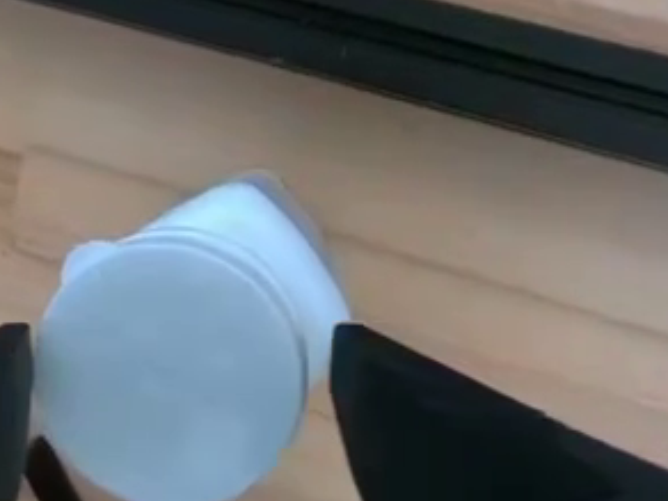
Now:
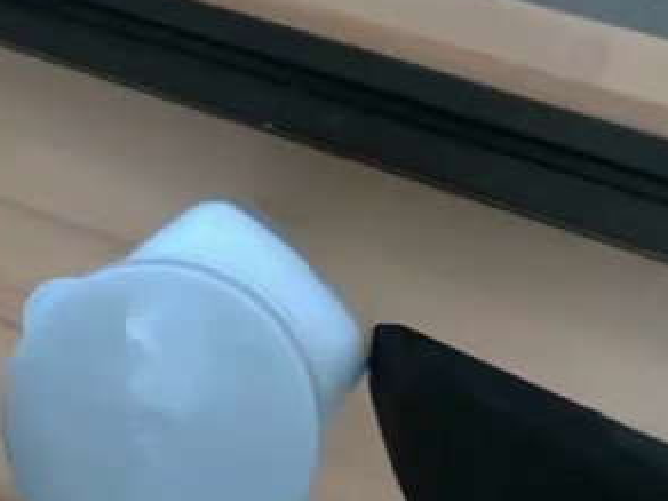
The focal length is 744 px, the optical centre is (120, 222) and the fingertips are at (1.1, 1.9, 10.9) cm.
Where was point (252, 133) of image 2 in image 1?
[263, 69]
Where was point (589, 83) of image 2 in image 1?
[583, 2]
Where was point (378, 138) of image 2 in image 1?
[385, 68]
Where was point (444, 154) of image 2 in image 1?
[449, 79]
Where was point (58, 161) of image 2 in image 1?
[82, 106]
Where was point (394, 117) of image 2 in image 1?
[400, 47]
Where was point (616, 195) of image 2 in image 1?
[613, 110]
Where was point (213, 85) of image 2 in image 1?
[226, 26]
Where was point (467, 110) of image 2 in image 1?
[469, 37]
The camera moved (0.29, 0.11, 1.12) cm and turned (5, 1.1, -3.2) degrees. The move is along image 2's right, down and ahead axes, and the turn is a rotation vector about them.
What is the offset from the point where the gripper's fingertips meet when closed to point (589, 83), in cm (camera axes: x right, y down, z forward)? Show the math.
Same point in image 1: (583, 2)
Lens distortion: small, but the shift is too small to rely on once the turn is undone
Depth: about 14.1 cm
Right of the camera = (x - centre x) * depth / focal length = (589 - 120) * 14.1 / 744 = 8.9 cm
Down from the camera = (y - centre y) * depth / focal length = (83 - 222) * 14.1 / 744 = -2.6 cm
From the fingertips = (right, down, depth) - fingertips = (8.9, -2.6, 14.1) - (1.1, 1.9, 10.9) = (7.8, -4.5, 3.2) cm
Is that point where the fingertips would close? no
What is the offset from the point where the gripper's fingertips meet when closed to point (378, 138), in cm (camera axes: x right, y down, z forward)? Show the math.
Same point in image 1: (385, 68)
Lens distortion: small, but the shift is too small to rely on once the turn is undone
Depth: about 14.8 cm
Right of the camera = (x - centre x) * depth / focal length = (378 - 120) * 14.8 / 744 = 5.1 cm
Down from the camera = (y - centre y) * depth / focal length = (138 - 222) * 14.8 / 744 = -1.7 cm
From the fingertips = (right, down, depth) - fingertips = (5.1, -1.7, 14.8) - (1.1, 1.9, 10.9) = (4.0, -3.6, 3.9) cm
Is that point where the fingertips would close? no
